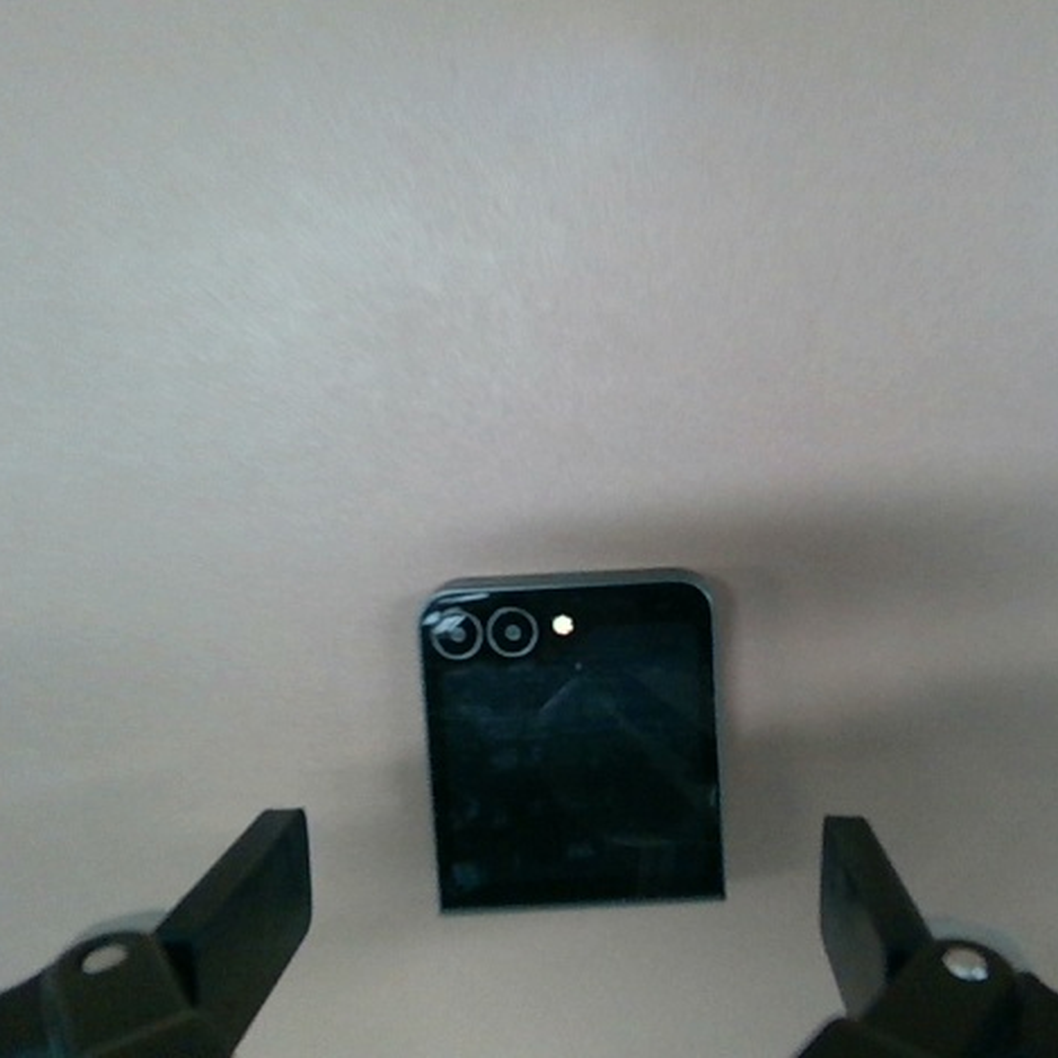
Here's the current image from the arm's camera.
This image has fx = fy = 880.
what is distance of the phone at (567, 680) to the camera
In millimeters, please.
208 millimeters
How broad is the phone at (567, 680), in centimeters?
6.9 centimeters
